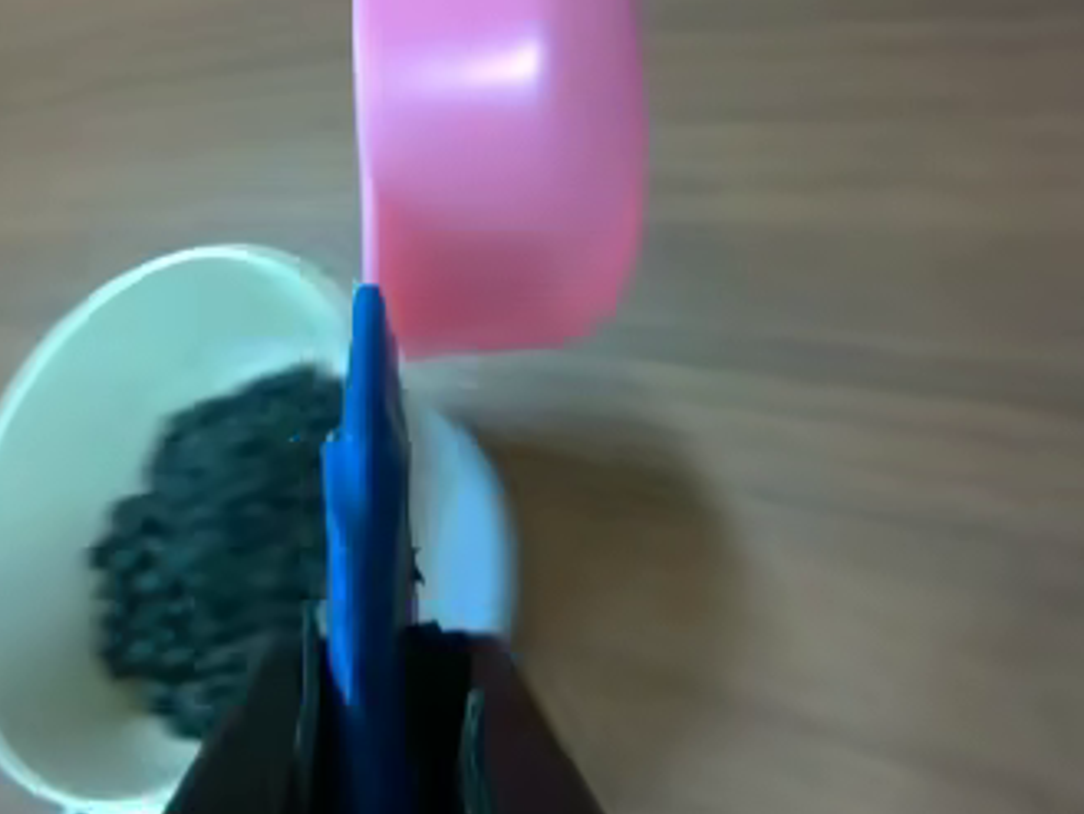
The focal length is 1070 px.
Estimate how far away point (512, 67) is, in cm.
12.5
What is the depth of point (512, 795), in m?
0.065
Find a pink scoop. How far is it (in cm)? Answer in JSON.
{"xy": [495, 28], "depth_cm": 12.6}
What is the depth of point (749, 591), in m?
0.315
